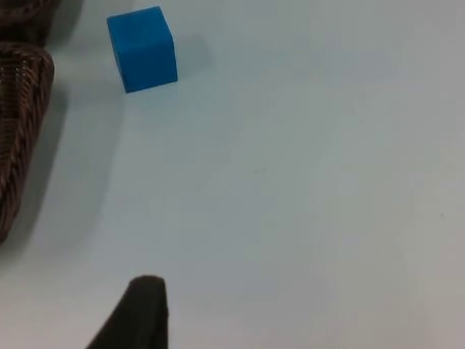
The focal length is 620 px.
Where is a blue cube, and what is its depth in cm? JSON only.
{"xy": [139, 34], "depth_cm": 52.8}
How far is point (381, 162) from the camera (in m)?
0.486
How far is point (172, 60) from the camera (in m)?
0.538
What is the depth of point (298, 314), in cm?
40.9
